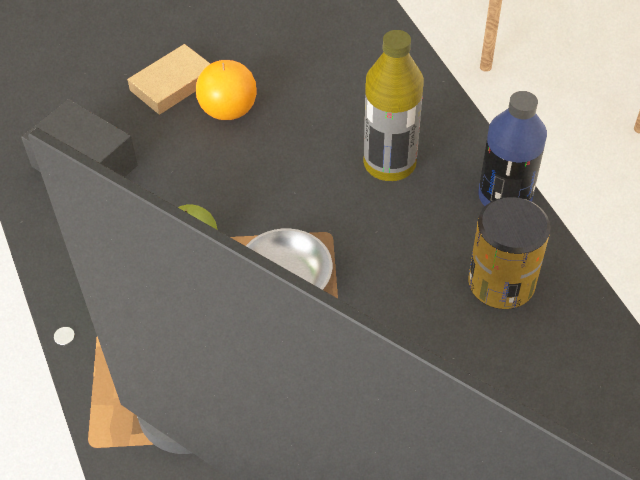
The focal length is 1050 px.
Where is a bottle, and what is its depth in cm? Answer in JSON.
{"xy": [513, 151], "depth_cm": 113.9}
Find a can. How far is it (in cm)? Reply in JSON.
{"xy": [508, 252], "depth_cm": 106.0}
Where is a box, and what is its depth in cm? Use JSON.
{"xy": [168, 79], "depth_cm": 133.9}
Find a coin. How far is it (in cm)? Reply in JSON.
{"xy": [64, 336], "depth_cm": 113.0}
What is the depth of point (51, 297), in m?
1.164
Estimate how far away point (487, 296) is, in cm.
113.2
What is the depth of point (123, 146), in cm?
123.5
